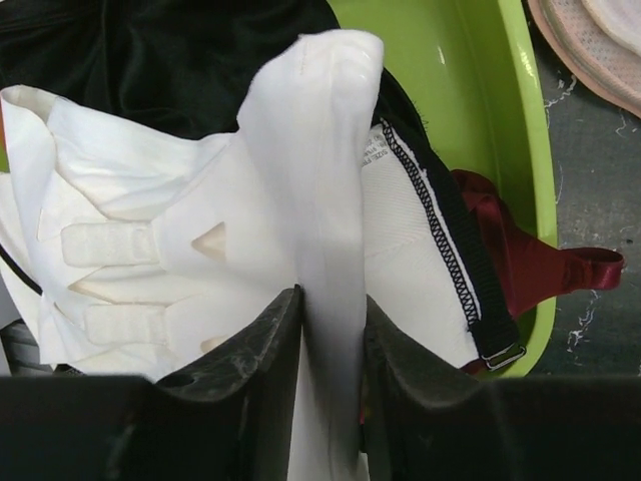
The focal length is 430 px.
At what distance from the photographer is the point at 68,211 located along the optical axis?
227 millimetres

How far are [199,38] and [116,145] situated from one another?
0.07 m

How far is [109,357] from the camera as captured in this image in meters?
0.25

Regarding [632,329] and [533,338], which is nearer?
[533,338]

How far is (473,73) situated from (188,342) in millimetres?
209

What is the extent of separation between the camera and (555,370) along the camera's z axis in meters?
0.29

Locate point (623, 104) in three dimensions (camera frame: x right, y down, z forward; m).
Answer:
(0.161, -0.072, 0.223)

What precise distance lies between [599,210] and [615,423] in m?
0.27

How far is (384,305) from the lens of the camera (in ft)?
0.57

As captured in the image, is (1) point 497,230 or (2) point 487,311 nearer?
(2) point 487,311

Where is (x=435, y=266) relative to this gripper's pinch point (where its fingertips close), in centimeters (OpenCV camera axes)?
(4.5, -1.0, 2.8)

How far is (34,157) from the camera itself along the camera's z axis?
0.23m

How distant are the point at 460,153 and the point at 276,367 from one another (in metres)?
0.21

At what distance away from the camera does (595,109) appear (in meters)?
0.24

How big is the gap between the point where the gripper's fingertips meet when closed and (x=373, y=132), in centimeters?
7.8

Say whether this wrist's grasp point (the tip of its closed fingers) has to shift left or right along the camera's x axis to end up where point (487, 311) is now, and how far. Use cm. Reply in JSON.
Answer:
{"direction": "right", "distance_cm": 6.7}

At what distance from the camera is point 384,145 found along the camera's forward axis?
0.18m

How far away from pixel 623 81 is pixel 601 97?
0.02 meters

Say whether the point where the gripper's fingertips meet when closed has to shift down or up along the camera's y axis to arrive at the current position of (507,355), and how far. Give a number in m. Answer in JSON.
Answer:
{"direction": "down", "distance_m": 0.029}

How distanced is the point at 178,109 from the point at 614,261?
0.21m

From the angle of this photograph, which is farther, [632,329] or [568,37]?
[632,329]

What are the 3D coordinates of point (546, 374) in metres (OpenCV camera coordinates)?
(0.157, 0.093, 0.294)

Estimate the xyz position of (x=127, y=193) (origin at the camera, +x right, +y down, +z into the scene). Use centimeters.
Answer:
(-9.7, -2.3, 22.0)

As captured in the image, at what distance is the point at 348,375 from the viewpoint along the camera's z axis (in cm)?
13.3

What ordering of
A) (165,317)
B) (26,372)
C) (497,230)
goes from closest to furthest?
(497,230) < (165,317) < (26,372)

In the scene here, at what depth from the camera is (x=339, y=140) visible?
0.414 feet

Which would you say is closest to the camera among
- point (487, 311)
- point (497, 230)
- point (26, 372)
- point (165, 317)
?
point (487, 311)
